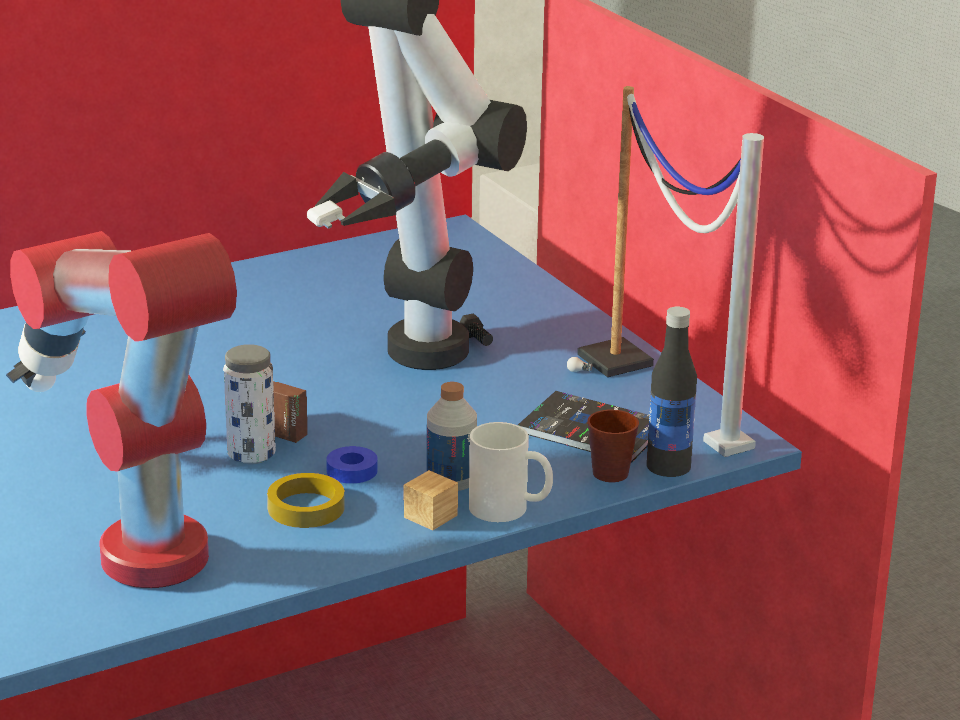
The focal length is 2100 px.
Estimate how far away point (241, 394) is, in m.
2.772
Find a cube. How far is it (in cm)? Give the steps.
Pixel: (430, 500)
Endpoints: (431, 471), (431, 528)
Size in the image = 528 - 471 = 57 px
Actual size: about 7.6 cm
Distance = focal length * actual size / size in the image = 2100 * 7.6 / 57 = 280.0 cm
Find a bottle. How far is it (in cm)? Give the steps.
Pixel: (672, 401)
Endpoints: (651, 390), (695, 393)
Size in the image = sqrt((695 - 651)^2 + (393 - 390)^2) = 44 px
Actual size: about 5.8 cm
Distance = focal length * actual size / size in the image = 2100 * 5.8 / 44 = 276.8 cm
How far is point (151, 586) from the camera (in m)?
2.545
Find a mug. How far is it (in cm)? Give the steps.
Pixel: (502, 472)
Endpoints: (511, 423), (511, 520)
Size in the image = 520 - 423 = 97 px
Actual size: about 12.5 cm
Distance = focal length * actual size / size in the image = 2100 * 12.5 / 97 = 270.6 cm
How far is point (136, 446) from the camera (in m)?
2.462
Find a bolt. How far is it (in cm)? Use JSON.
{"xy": [476, 329], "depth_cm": 315.5}
